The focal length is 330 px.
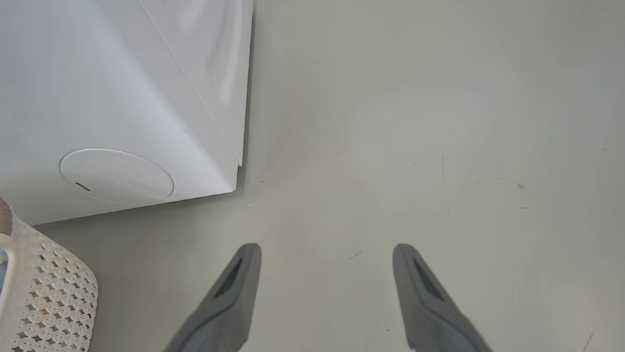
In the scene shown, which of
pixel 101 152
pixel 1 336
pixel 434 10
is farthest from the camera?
pixel 434 10

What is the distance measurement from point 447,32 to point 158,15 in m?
0.378

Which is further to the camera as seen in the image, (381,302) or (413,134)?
(413,134)

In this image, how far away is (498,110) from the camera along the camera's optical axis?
0.388 meters

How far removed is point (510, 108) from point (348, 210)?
0.220 meters

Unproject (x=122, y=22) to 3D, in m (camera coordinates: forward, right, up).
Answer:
(0.222, -0.124, 0.100)

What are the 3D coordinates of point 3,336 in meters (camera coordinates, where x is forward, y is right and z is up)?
(0.241, -0.238, -0.123)

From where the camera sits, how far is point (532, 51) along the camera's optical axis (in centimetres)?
42.5

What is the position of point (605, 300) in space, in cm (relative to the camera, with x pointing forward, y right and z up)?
(26.3, 24.2, -10.2)

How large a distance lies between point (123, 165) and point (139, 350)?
0.185m

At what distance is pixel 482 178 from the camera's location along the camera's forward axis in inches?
13.63

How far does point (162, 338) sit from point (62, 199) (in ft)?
0.632

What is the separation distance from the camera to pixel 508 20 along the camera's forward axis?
1.524 feet

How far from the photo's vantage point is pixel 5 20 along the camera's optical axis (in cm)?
19.8

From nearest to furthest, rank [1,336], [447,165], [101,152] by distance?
[1,336], [101,152], [447,165]

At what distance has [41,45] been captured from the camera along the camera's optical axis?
0.213m

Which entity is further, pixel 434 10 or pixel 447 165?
pixel 434 10

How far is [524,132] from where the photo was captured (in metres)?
0.365

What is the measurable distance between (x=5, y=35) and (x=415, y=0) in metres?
0.510

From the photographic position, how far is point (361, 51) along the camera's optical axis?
0.493 meters

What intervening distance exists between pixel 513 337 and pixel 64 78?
0.394 metres

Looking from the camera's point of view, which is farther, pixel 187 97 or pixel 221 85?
pixel 221 85

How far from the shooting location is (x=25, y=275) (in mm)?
273
